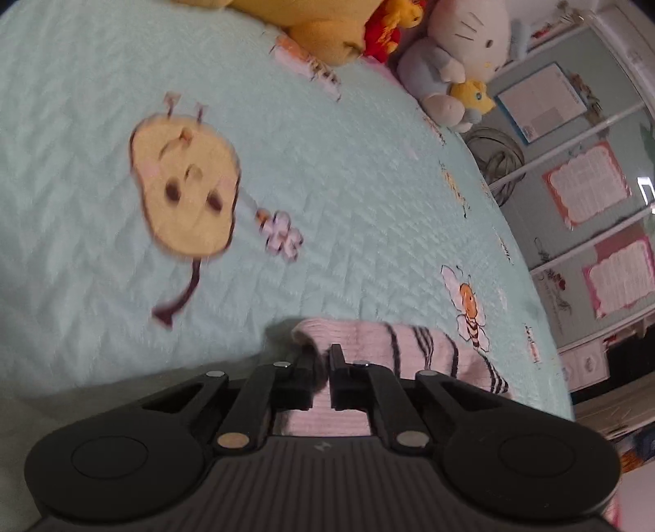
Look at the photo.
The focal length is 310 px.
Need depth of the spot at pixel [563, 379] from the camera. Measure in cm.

Roughly 102.5 cm

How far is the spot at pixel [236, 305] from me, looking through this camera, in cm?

Roughly 14.6 cm

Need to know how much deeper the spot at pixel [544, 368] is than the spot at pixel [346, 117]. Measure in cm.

Roughly 36.8 cm

